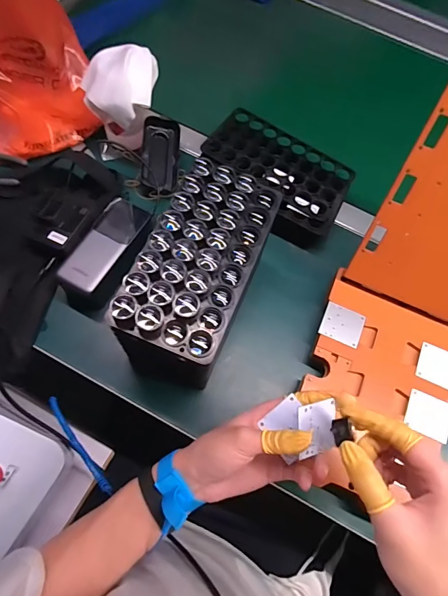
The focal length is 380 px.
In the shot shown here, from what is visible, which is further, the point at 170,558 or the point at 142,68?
the point at 142,68

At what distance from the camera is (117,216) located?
1.545ft

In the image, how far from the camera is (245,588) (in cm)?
45.5

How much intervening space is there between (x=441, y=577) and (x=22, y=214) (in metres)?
0.52

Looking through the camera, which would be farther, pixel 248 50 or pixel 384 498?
pixel 248 50

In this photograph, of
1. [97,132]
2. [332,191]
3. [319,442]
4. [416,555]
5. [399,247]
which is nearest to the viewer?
[416,555]

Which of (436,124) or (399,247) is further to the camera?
(399,247)

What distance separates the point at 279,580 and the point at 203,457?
0.32m

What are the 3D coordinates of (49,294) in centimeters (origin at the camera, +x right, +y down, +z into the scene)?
(-21.4, -0.4, 47.1)

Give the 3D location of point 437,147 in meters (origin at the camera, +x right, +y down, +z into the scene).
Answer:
(0.214, -0.151, 0.385)

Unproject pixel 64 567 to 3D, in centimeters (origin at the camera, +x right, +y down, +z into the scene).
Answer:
(-14.0, 23.8, 33.9)

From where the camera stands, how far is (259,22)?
0.71 meters

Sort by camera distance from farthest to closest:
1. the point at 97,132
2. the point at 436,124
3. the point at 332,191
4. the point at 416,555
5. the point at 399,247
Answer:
the point at 97,132
the point at 332,191
the point at 399,247
the point at 436,124
the point at 416,555

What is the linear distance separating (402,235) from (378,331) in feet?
0.38

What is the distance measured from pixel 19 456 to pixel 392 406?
1.501ft

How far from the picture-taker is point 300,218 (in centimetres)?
49.7

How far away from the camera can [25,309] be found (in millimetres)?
457

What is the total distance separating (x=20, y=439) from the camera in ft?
1.60

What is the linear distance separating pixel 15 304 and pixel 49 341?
0.06m

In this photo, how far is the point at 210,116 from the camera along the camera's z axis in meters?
0.64

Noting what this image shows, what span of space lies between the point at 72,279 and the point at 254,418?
25.4 cm

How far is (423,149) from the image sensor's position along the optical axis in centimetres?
38.8

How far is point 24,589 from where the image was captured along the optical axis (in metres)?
0.31
